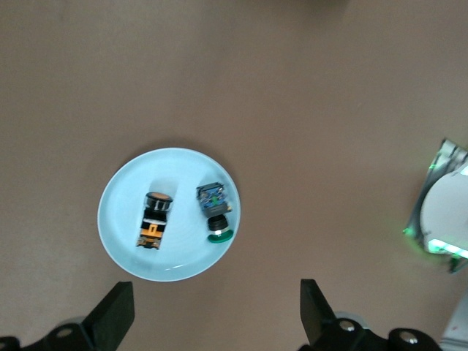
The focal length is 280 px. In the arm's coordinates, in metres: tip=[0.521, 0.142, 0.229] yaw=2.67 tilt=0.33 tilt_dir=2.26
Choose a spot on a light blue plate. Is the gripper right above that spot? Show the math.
Light blue plate: at (172, 171)
Spot straight below the gripper: (176, 189)
Error right in the picture ~ -0.004 m
Error up in the picture ~ 0.026 m
Picture right, in the arm's axes = (cos(yaw), sin(yaw)) = (cos(2.67), sin(2.67)) = (-0.891, 0.454)
Picture up, in the arm's axes = (-sin(yaw), cos(yaw)) = (-0.454, -0.891)
Move = error right * picture right + error up * picture up = -0.004 * (-0.891, 0.454) + 0.026 * (-0.454, -0.891) = (-0.008, -0.025) m
Goal = tip + move = (0.521, 0.142) + (-0.008, -0.025) = (0.513, 0.117) m
Distance to move = sqrt((-0.008)**2 + (-0.025)**2) = 0.026 m
Lined up (within 0.02 m)? 0.026 >= 0.02, so no
